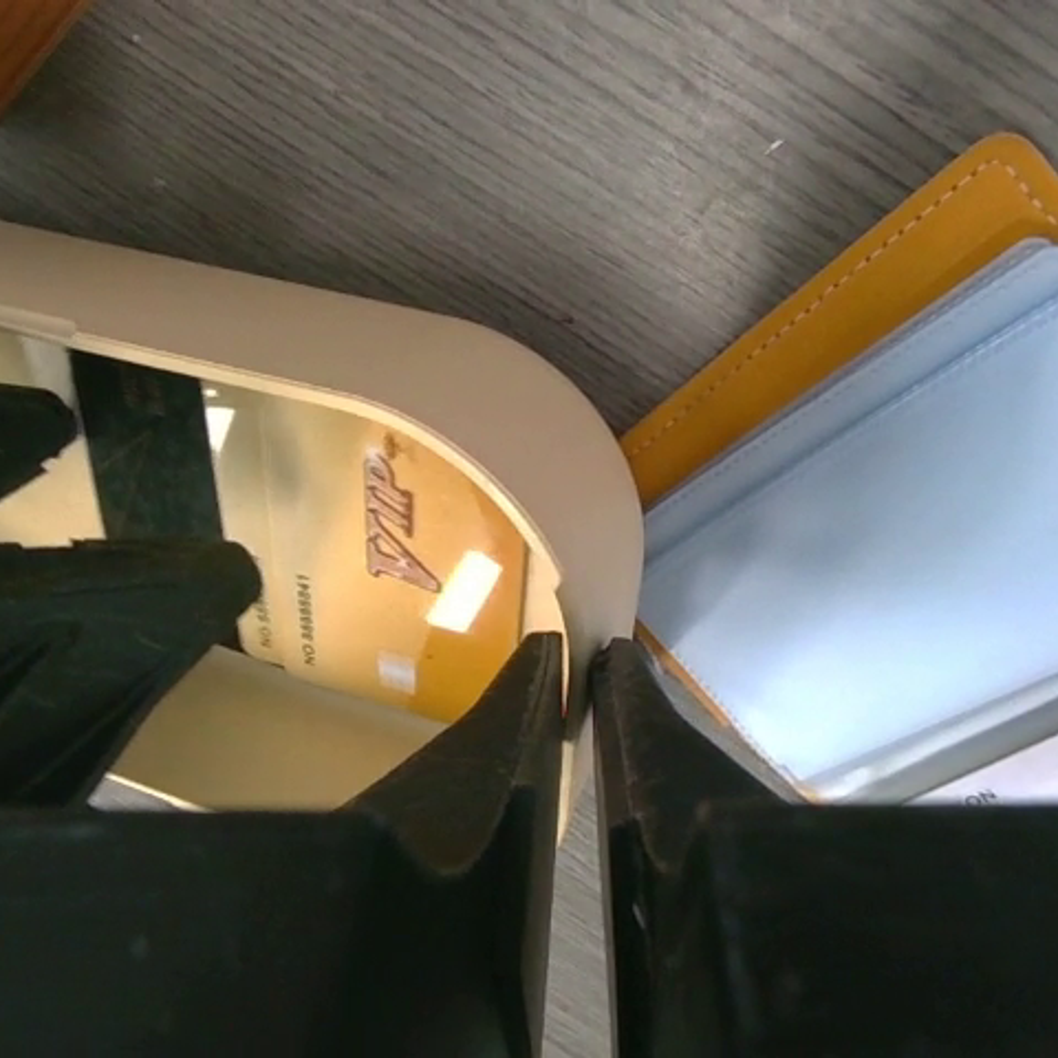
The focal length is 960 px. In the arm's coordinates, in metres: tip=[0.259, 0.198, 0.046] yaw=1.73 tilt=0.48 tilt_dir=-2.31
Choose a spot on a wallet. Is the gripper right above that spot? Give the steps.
Wallet: at (1010, 585)
Going straight down, the gripper lands at: (624, 567)
Error right in the picture: about 0.063 m
Error up in the picture: about 0.009 m
Picture right, in the arm's axes = (cos(yaw), sin(yaw)) = (cos(1.73), sin(1.73)) = (-0.159, 0.987)
Picture up, in the arm's axes = (-sin(yaw), cos(yaw)) = (-0.987, -0.159)
Move = error right * picture right + error up * picture up = 0.063 * (-0.159, 0.987) + 0.009 * (-0.987, -0.159) = (-0.019, 0.061) m
Target = tip + move = (0.259, 0.198) + (-0.019, 0.061) = (0.240, 0.259) m
Distance to move = sqrt((-0.019)^2 + 0.061^2) = 0.064 m
Lined up (within 0.02 m)? 0.064 >= 0.02, so no
